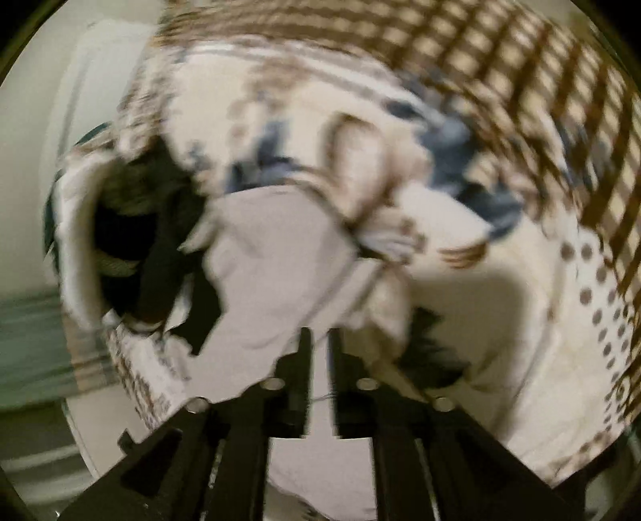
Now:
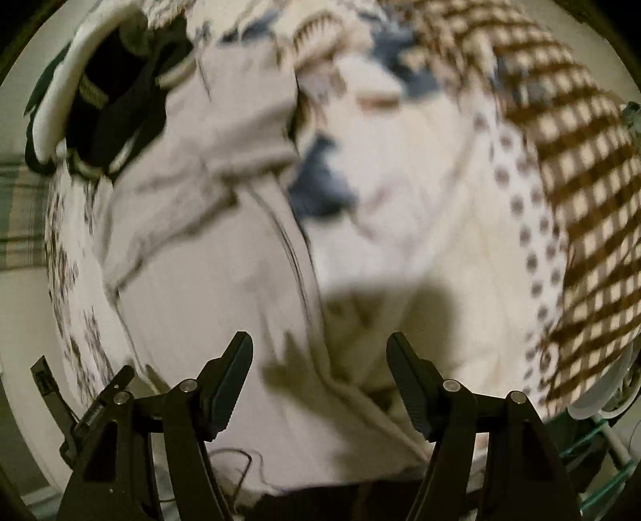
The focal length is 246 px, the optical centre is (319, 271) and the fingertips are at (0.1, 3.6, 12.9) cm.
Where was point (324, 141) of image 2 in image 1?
[424, 312]
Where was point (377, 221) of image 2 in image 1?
[487, 376]
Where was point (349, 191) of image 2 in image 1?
[460, 359]
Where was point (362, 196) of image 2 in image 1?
[471, 360]
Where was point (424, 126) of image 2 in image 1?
[514, 268]
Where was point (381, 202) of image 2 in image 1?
[489, 361]
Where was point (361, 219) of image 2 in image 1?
[474, 377]
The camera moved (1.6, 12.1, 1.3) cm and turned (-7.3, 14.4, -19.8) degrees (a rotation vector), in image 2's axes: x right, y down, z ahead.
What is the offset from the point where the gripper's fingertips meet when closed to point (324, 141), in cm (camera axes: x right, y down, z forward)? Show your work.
Same point in image 1: (424, 312)
Lens distortion: too large to triangulate
Depth by eye ≈ 16.3 cm
Right of the camera ≈ 0.4 cm
Down from the camera ≈ -9.6 cm
Offset = (right, down, depth) - fingertips = (0.4, -9.6, 16.3) - (0.1, 3.6, 12.9) = (0.3, -13.2, 3.4) cm
Would closing now pinch that exact spot? no
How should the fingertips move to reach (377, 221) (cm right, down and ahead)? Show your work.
Same point in image 1: (487, 376)
Lens distortion: too large to triangulate
Depth by eye ≈ 15.5 cm
Right of the camera ≈ 3.8 cm
Down from the camera ≈ -3.3 cm
Offset = (right, down, depth) - fingertips = (3.8, -3.3, 15.5) - (0.1, 3.6, 12.9) = (3.7, -6.9, 2.6) cm
Would closing now pinch that exact spot? no
